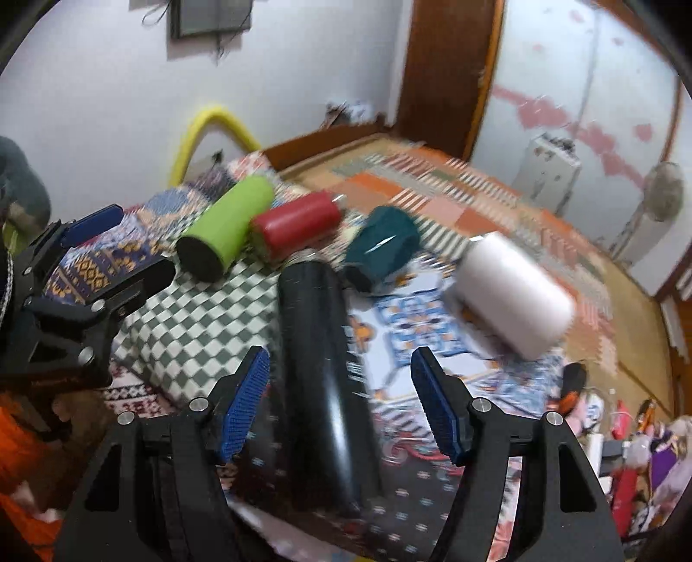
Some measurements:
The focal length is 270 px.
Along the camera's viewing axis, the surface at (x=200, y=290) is 0.27 meters out.
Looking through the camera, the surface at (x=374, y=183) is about 0.86 meters away.
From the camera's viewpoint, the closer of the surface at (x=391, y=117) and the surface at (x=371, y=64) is the surface at (x=371, y=64).
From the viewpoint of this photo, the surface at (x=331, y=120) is 1.69 meters away.
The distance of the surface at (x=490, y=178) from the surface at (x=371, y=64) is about 1.66 meters.
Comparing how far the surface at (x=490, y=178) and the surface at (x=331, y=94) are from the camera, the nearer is the surface at (x=490, y=178).
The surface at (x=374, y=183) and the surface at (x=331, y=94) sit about 1.36 meters from each other.
